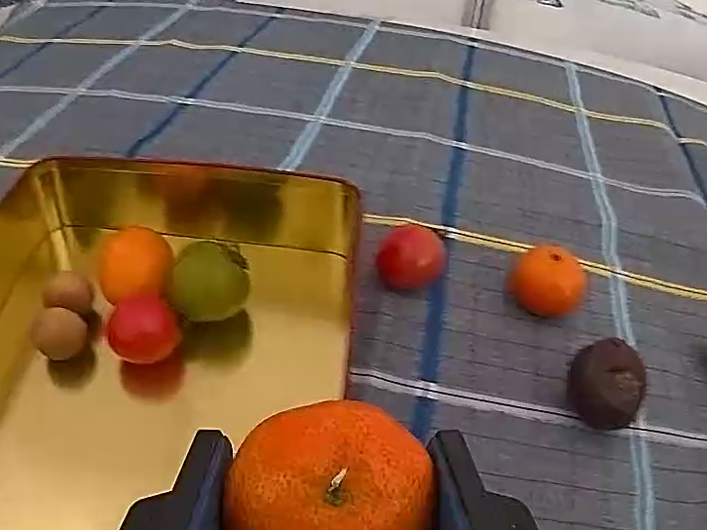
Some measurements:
Q: If the green fruit at pixel (206, 288) tows the red tomato at pixel (412, 258) behind it, which way is the pair heading in the image, left or right? Format: JSON
A: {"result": "left"}
Q: After a quarter turn clockwise, is the red tomato at pixel (412, 258) above or below the green fruit at pixel (206, 288)? Format: JSON
A: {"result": "below"}
